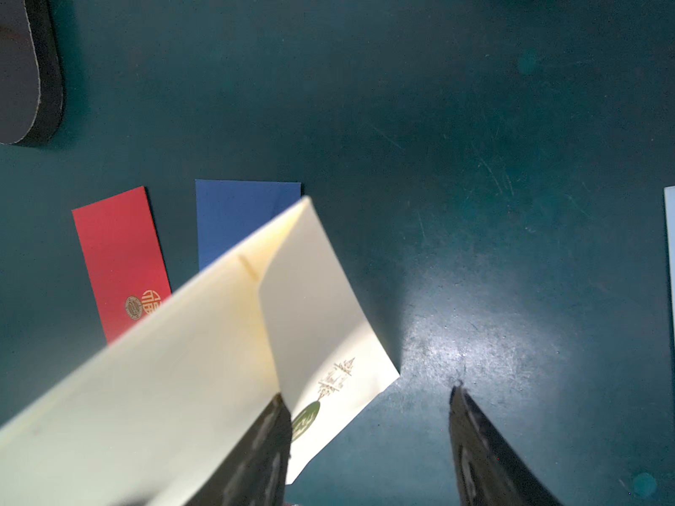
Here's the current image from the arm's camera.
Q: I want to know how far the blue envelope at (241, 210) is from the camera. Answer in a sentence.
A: The blue envelope at (241, 210) appears at a camera distance of 26.8 cm.
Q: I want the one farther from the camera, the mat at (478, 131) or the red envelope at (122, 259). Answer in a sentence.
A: Of the mat at (478, 131) and the red envelope at (122, 259), the more remote from the camera is the red envelope.
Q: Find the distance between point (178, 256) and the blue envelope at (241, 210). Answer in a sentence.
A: Taking depth into account, point (178, 256) and the blue envelope at (241, 210) are 9.0 cm apart.
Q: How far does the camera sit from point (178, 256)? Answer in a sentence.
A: Seen from the camera, point (178, 256) lies at a depth of 30.3 cm.
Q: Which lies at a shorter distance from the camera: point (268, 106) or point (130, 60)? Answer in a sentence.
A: From the camera's viewpoint, the closer of point (268, 106) and point (130, 60) is point (268, 106).
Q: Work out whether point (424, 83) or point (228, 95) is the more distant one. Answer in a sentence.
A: Depth comparison of point (424, 83) and point (228, 95): the farther is point (228, 95).
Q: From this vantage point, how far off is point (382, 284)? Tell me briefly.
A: The distance between the lens and point (382, 284) is 23.0 cm.
